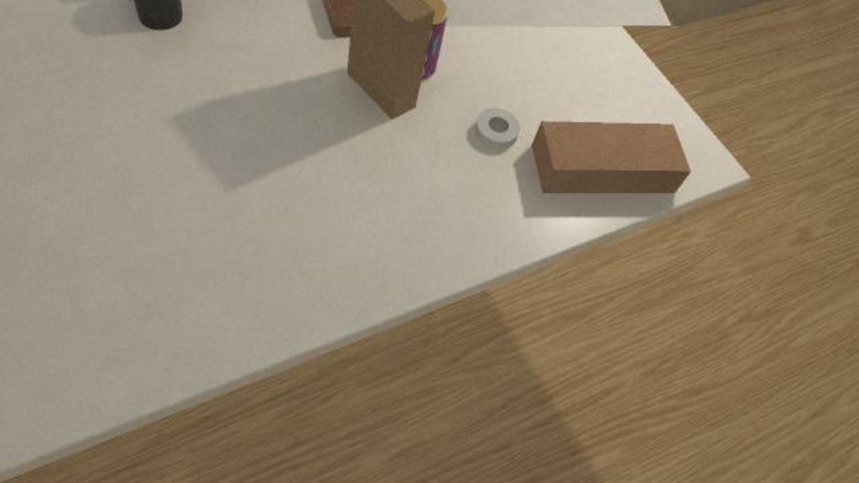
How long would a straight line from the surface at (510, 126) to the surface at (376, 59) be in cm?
~22.7 centimeters
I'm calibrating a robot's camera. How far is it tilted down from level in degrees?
~56 degrees
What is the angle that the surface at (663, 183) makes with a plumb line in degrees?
~0 degrees
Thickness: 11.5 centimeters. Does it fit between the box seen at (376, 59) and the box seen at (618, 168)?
Yes
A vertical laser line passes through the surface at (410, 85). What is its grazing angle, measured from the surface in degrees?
~0 degrees
